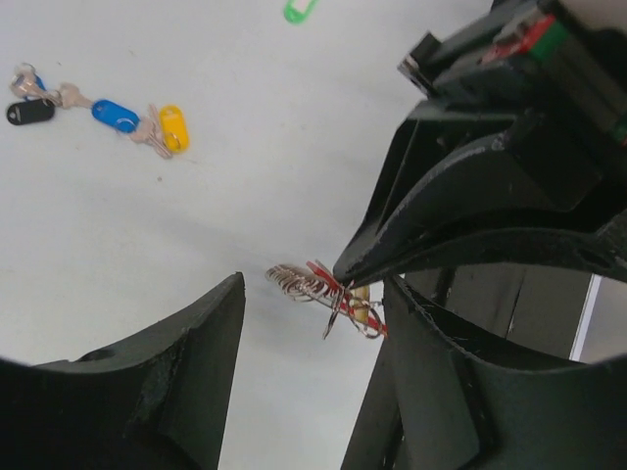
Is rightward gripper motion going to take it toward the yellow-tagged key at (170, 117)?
no
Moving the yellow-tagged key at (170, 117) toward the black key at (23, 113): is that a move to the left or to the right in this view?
left
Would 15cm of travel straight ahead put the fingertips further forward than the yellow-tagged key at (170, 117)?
no
